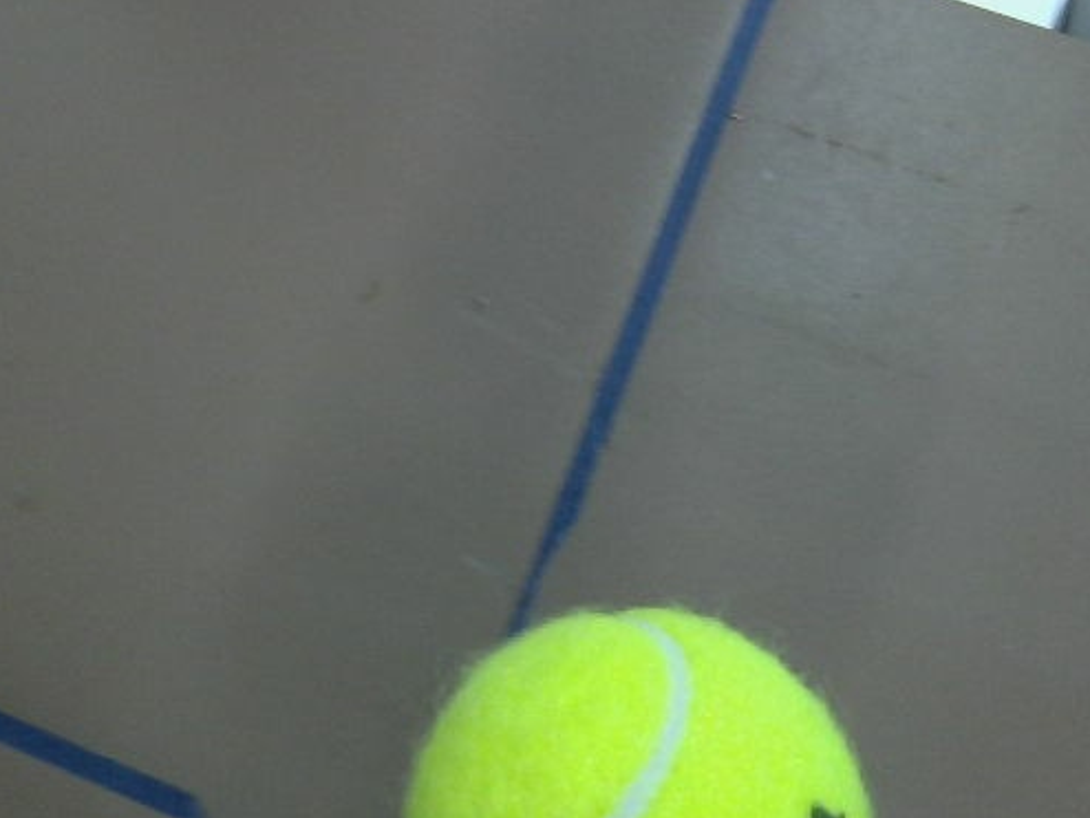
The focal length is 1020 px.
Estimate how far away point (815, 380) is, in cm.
38.8
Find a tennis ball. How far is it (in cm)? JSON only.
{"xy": [634, 750], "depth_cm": 14.0}
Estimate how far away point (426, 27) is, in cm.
42.3
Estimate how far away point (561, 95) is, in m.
0.415
